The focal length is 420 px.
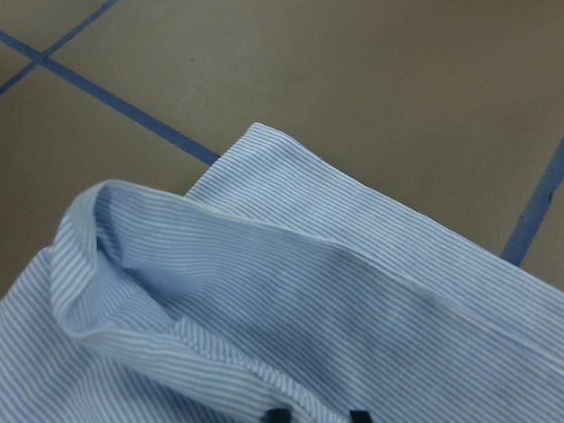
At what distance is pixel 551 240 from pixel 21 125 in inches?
14.55

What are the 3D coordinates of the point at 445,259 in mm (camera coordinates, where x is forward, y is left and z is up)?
(203, -80, -24)

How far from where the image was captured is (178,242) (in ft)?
0.653

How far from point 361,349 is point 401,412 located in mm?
29

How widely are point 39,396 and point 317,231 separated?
14.4 centimetres

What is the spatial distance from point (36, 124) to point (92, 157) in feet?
0.228

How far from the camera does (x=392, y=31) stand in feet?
1.012

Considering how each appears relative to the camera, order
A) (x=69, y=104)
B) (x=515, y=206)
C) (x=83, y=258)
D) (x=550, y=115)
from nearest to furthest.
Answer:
(x=83, y=258) → (x=515, y=206) → (x=550, y=115) → (x=69, y=104)

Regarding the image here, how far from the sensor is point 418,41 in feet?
0.979

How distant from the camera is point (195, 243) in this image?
0.662 feet

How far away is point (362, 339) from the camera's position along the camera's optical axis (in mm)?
189

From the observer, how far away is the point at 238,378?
159 millimetres

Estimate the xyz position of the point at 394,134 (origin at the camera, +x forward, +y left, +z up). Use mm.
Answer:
(261, -71, 49)

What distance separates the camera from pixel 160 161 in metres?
0.282

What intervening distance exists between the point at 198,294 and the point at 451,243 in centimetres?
12.7

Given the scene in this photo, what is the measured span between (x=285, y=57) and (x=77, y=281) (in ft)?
0.721

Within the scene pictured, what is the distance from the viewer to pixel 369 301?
0.194m

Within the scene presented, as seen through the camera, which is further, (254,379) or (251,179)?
(251,179)

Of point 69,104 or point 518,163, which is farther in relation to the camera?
point 69,104

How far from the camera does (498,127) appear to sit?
0.250m

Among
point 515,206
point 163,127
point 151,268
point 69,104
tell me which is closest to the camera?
point 151,268

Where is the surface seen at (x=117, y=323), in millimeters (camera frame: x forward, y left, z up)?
(174, 69, -47)

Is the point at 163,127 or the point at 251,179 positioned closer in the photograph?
the point at 251,179
